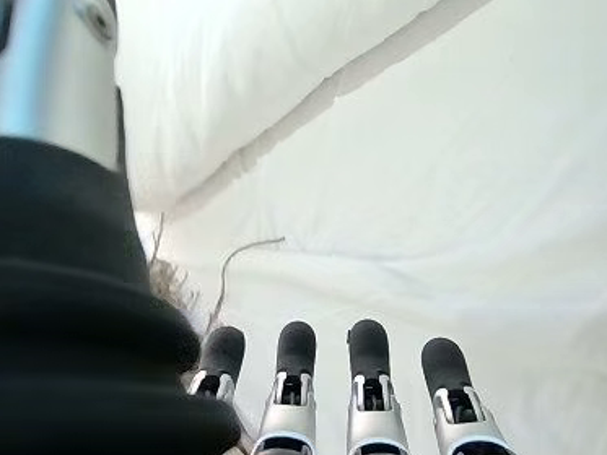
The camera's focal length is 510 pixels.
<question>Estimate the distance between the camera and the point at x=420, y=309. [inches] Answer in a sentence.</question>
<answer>From the lens, the point at x=420, y=309 is about 17.3 inches away.</answer>
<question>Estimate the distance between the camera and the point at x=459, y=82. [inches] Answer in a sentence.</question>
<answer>From the lens, the point at x=459, y=82 is about 17.7 inches away.</answer>
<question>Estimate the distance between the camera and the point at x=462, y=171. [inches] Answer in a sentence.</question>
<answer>From the lens, the point at x=462, y=171 is about 17.0 inches away.</answer>
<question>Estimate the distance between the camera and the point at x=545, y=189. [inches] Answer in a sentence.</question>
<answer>From the lens, the point at x=545, y=189 is about 14.5 inches away.</answer>
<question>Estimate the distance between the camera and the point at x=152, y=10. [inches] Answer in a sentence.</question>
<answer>From the lens, the point at x=152, y=10 is about 32.4 inches away.</answer>
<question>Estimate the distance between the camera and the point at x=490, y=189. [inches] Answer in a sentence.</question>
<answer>From the lens, the point at x=490, y=189 is about 16.0 inches away.</answer>
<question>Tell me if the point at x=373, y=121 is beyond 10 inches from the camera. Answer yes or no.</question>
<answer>Yes.</answer>
